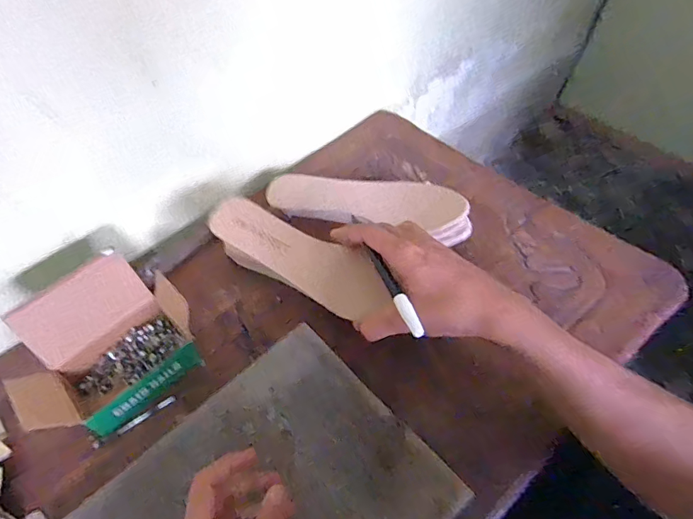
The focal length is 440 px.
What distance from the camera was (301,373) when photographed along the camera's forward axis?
1.420 feet

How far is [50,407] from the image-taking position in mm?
366

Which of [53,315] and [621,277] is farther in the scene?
[621,277]

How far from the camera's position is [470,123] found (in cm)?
100.6

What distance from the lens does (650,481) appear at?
13.04 inches

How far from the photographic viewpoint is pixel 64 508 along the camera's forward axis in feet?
1.217

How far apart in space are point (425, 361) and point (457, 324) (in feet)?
0.421

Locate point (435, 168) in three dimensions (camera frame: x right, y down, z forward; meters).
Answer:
(0.120, -0.126, 0.639)

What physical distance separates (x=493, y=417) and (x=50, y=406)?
414 mm

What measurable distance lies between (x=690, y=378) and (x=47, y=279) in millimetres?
1068

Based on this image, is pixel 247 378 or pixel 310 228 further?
pixel 310 228

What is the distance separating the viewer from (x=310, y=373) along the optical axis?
1.418 ft

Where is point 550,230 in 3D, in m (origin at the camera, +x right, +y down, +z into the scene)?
(0.240, -0.033, 0.558)

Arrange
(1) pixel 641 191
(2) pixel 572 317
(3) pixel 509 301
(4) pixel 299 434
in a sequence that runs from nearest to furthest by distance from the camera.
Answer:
(3) pixel 509 301
(4) pixel 299 434
(2) pixel 572 317
(1) pixel 641 191

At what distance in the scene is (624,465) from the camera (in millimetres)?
340

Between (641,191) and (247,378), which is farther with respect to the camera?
(641,191)

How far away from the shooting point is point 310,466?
38.2cm

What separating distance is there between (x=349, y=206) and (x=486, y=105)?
61.7 cm

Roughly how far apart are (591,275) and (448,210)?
6.75 inches

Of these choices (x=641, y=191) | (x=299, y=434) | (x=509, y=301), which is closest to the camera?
(x=509, y=301)

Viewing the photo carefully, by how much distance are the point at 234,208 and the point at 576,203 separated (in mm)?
1085

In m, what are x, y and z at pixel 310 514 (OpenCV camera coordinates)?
(-0.032, 0.216, 0.362)

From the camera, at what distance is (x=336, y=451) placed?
1.276 feet
